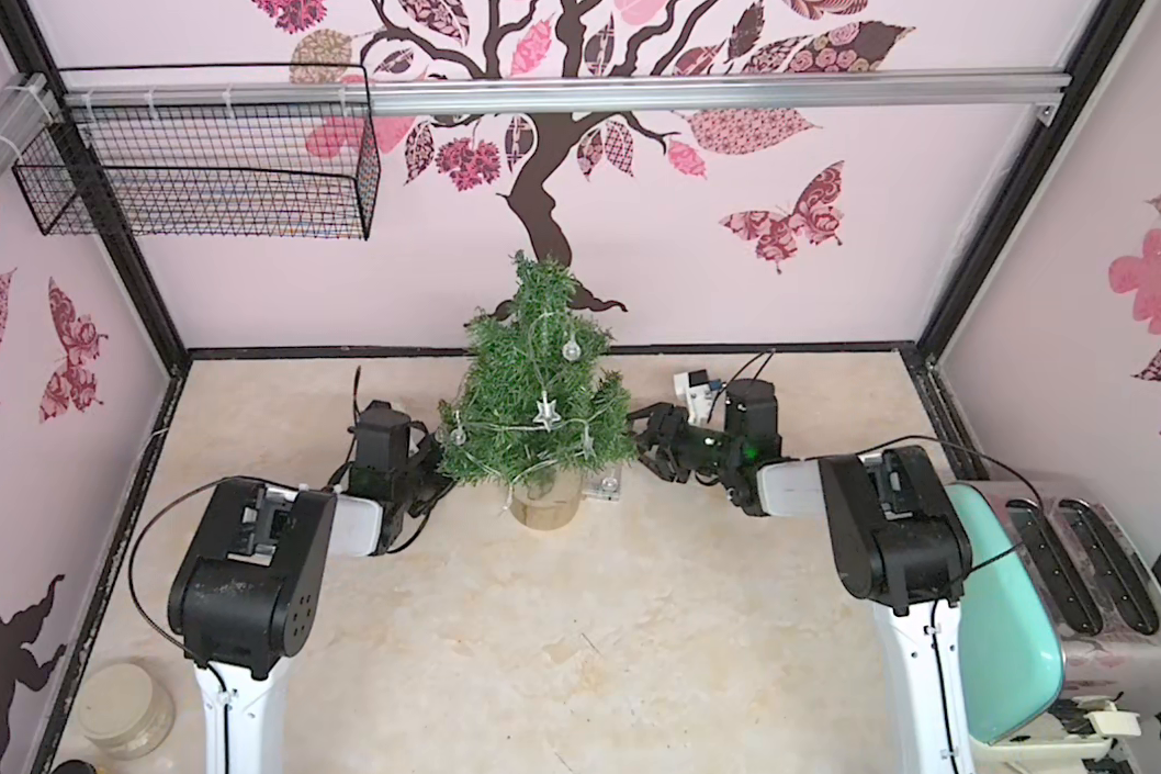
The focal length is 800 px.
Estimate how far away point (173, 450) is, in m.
1.119
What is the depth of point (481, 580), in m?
0.990
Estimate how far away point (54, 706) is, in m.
0.936
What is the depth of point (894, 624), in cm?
65.9
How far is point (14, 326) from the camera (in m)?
0.883
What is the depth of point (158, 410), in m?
1.235
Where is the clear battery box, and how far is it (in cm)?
(606, 493), 105.9 cm
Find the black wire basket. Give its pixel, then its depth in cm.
(250, 169), 81.7 cm
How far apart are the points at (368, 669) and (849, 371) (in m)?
0.829
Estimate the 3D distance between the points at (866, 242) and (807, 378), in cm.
21.5
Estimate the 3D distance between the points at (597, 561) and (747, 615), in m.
0.191
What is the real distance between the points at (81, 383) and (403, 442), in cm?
47.0
